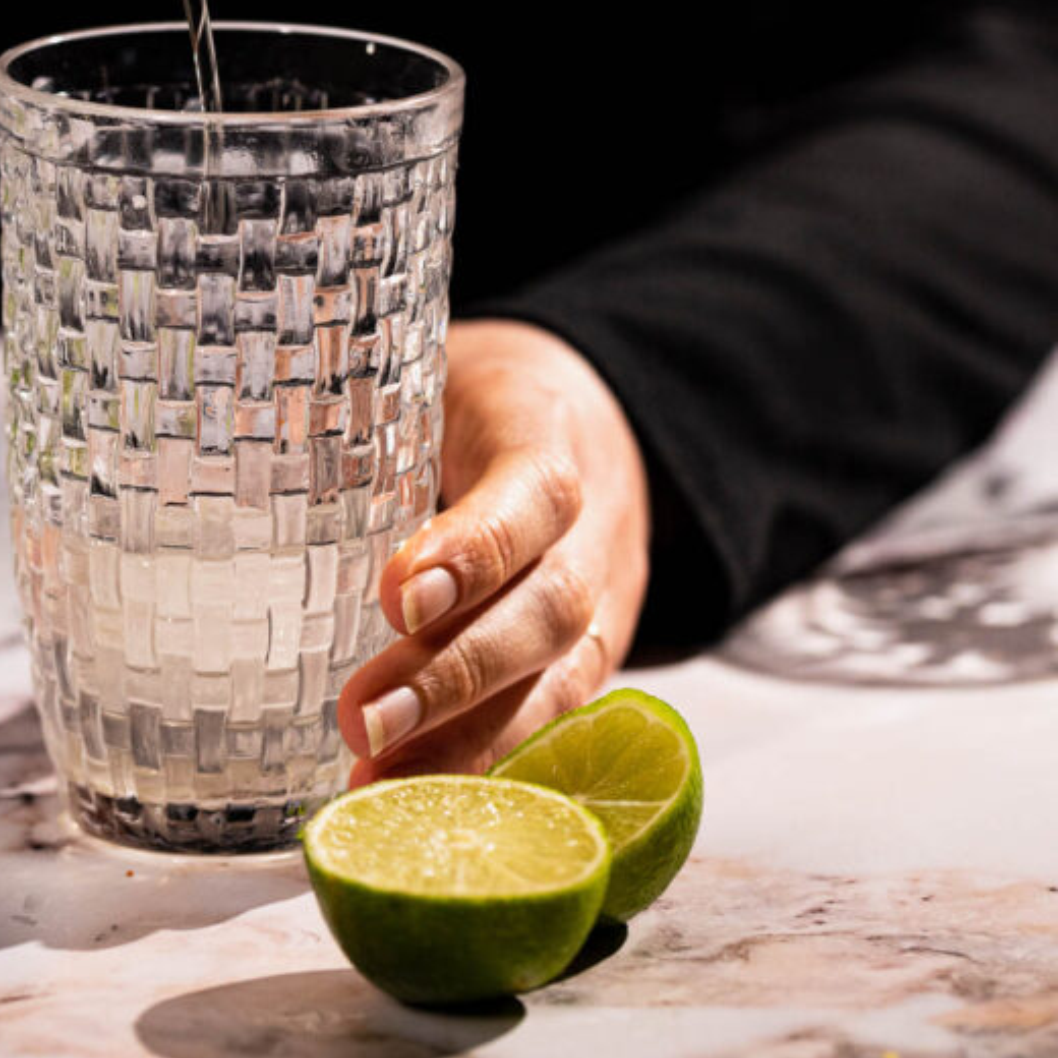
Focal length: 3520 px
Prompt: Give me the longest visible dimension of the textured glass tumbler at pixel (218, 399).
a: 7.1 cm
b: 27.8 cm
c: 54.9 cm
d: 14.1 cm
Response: d

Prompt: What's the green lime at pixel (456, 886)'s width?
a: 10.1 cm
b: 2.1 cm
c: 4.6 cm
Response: c

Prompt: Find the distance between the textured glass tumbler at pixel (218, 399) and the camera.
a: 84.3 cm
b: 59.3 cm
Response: b

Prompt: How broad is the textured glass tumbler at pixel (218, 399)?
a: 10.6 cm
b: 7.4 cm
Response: b

